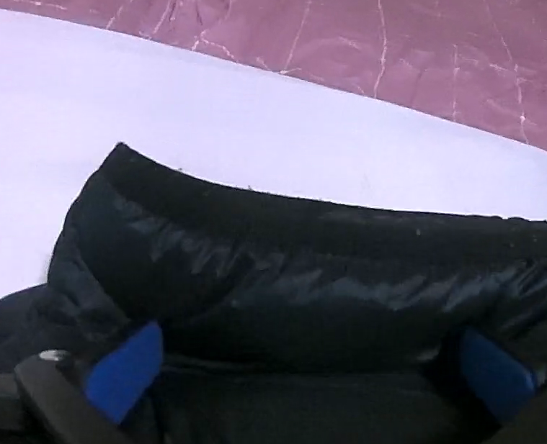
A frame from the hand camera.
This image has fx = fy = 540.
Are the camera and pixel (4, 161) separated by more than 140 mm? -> Yes.
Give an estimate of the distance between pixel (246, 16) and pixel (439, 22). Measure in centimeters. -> 46.3 cm.
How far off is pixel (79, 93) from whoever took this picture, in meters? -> 0.225 m.
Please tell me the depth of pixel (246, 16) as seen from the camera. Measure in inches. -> 32.0 in.
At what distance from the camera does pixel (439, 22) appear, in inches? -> 41.0 in.
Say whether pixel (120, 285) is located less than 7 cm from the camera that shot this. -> No.
